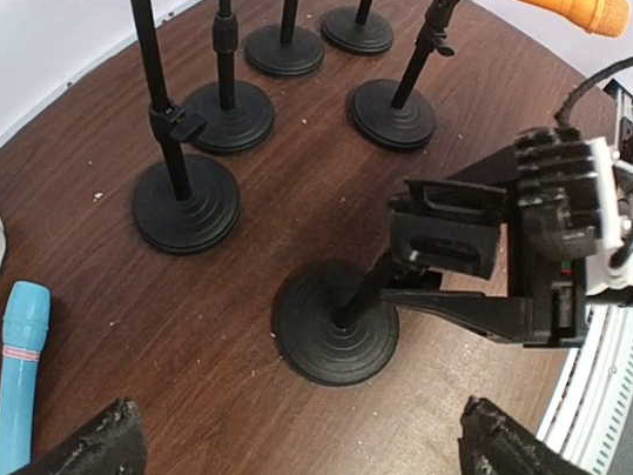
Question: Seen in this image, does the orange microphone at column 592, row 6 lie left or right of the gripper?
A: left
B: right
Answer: B: right

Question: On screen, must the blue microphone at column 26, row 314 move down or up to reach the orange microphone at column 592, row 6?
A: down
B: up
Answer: B: up

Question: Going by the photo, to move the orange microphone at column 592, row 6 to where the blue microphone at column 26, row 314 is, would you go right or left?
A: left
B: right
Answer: A: left

